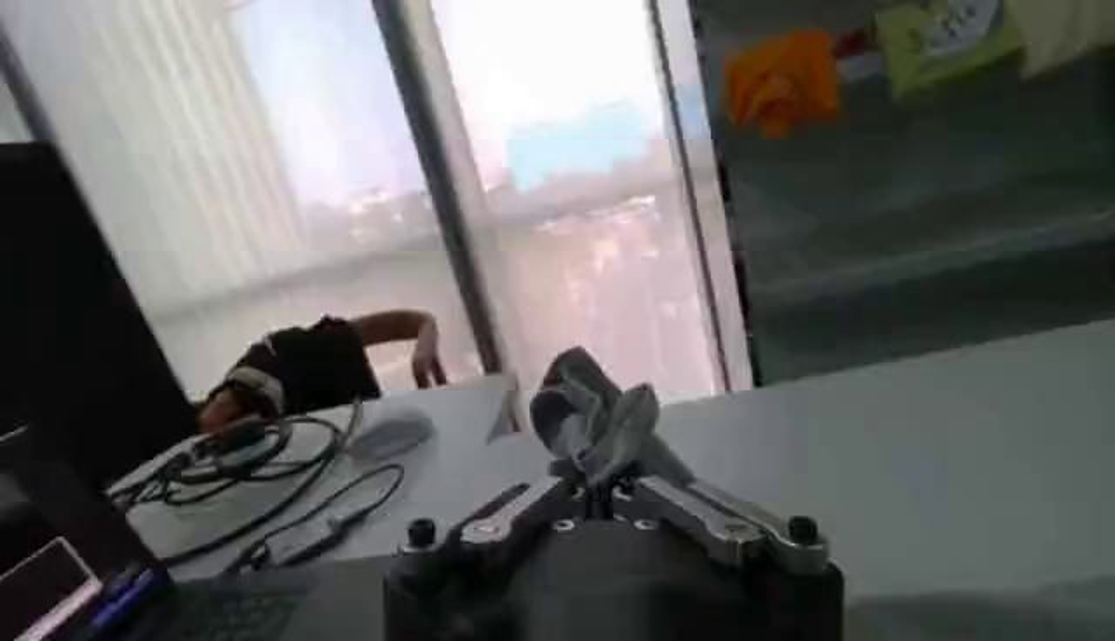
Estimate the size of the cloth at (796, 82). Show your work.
Real size ≈ 17.9 cm
Endpoints: (728, 93), (836, 76)
Size in pixels = √((836 − 728)² + (93 − 76)²) = 109 px
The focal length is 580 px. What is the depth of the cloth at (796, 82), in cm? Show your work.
Distance from the camera = focal length × real size ÷ size in pixels = 580 × 17.9 ÷ 109 = 95.2 cm
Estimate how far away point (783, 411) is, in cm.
52.3
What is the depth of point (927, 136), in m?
1.32
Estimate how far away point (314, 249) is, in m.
1.88
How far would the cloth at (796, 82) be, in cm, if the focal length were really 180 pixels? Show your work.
Distance from the camera = focal length × real size ÷ size in pixels = 180 × 17.9 ÷ 109 = 29.6 cm
